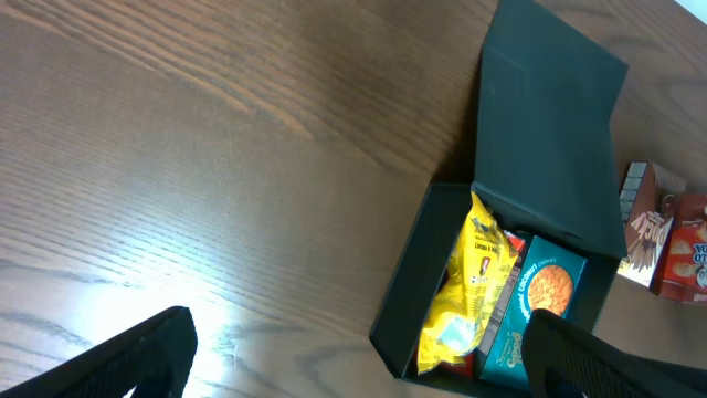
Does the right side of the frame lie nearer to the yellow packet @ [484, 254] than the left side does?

Yes.

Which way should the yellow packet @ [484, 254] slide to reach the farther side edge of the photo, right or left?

Left.

